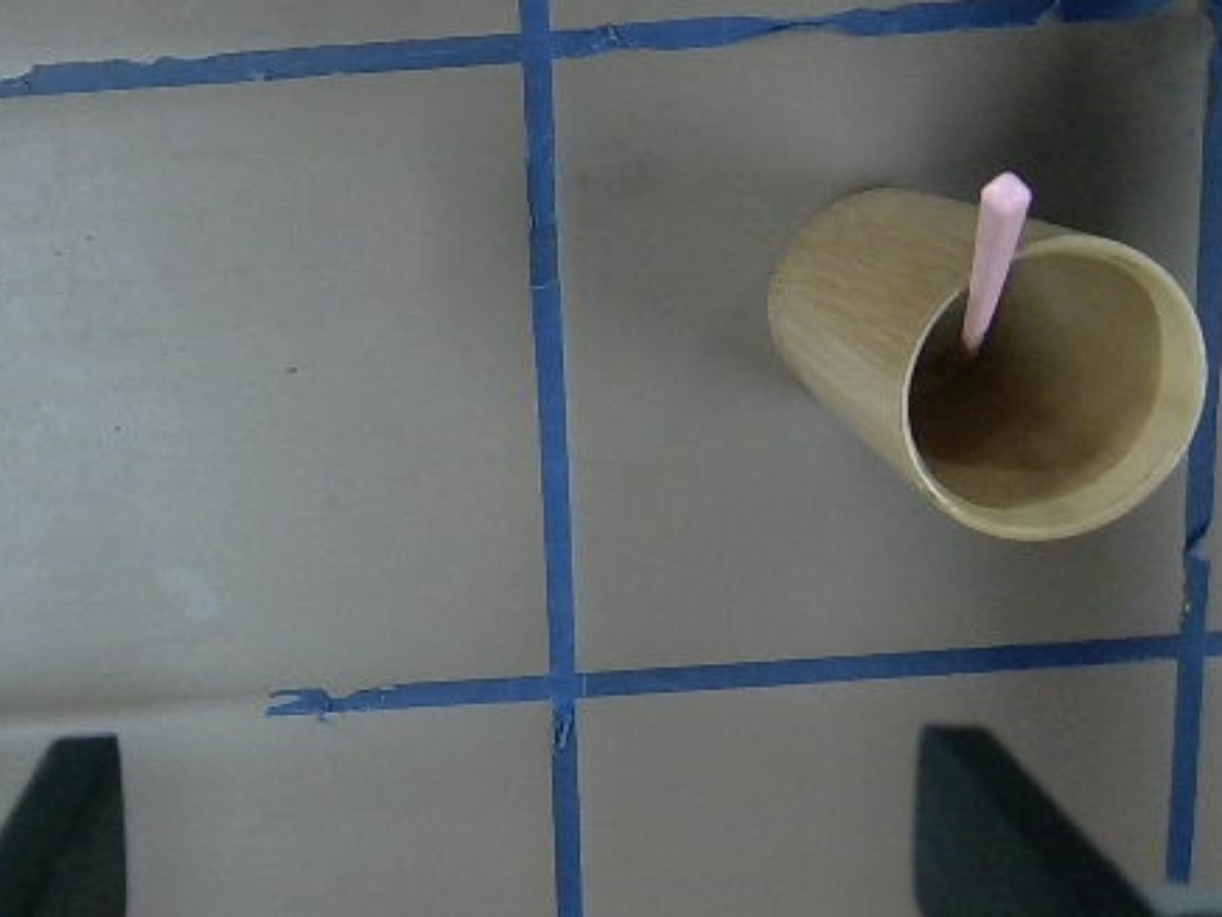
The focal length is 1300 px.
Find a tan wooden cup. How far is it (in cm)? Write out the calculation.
Position in the image: (1041, 438)
Endpoints: (768, 309), (1192, 427)
Size in the image = sqrt((1192 - 768)^2 + (427 - 309)^2) = 440 px
Physical size ≈ 14.1 cm
Distance from the camera = focal length * physical size / size in the image = 1300 * 14.1 / 440 = 41.7 cm
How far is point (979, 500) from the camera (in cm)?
35.9
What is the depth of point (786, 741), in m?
0.497
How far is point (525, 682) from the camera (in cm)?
49.2
